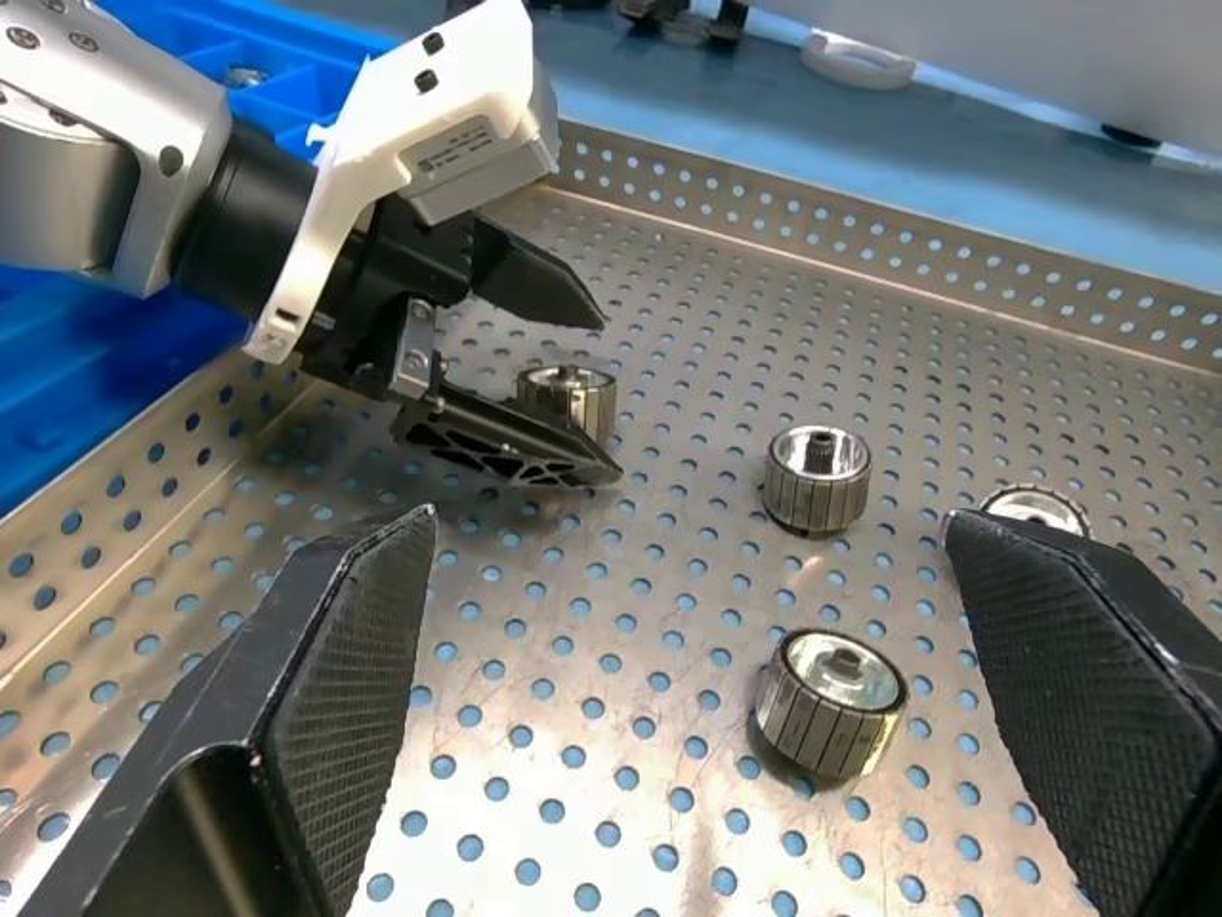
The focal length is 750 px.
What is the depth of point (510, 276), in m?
0.281
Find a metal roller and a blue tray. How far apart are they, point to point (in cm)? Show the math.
Metal roller: pixel (833, 698), depth ~ 19.2 cm
Blue tray: pixel (90, 354), depth ~ 23.0 cm
Gap in the image plane ~ 23.9 cm
Depth gap = 23.0 - 19.2 = 3.8 cm
Total distance = sqrt(gap in the image plane**2 + depth gap**2) = sqrt(23.9**2 + 3.8**2) = 24.2 cm
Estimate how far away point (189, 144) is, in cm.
17.4
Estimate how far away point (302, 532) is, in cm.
24.0
